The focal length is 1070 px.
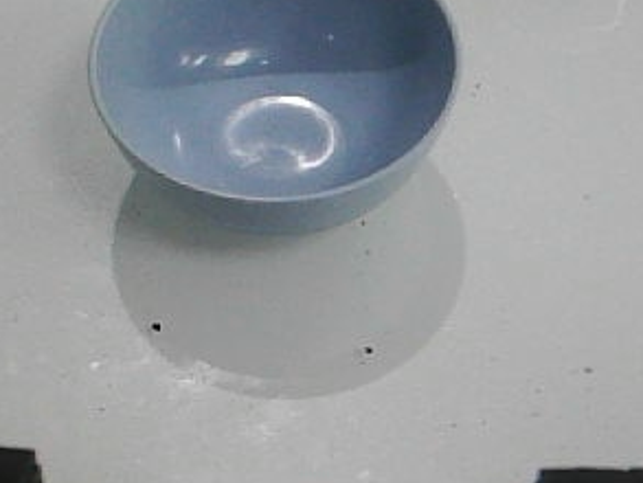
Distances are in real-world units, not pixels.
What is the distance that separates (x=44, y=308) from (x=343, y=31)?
0.16m

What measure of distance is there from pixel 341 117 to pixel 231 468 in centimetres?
15.7

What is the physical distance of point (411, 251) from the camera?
1.353ft

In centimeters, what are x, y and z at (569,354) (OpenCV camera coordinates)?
(8.9, 4.1, 38.7)

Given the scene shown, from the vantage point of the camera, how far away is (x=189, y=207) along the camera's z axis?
1.240 ft

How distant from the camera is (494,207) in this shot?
16.71 inches

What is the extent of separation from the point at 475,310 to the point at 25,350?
0.17 meters

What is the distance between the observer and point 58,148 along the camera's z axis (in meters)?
0.44

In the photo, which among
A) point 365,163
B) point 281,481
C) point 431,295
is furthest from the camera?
point 365,163

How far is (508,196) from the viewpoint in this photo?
0.43m

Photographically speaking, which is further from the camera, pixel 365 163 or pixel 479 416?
pixel 365 163

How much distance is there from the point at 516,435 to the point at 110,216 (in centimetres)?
17.6

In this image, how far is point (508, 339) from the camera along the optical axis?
0.39m

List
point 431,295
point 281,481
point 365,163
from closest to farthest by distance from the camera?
point 281,481 < point 431,295 < point 365,163

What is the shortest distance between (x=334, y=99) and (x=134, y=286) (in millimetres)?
116

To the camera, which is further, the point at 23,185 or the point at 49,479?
the point at 23,185

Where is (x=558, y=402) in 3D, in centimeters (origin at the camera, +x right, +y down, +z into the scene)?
(8.3, 5.6, 37.6)

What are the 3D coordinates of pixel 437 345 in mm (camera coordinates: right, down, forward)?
(42, 38, 389)

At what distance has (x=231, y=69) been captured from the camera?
1.479ft

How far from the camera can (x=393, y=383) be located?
0.38 meters

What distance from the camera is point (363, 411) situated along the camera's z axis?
1.227ft

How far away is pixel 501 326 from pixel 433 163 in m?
0.08
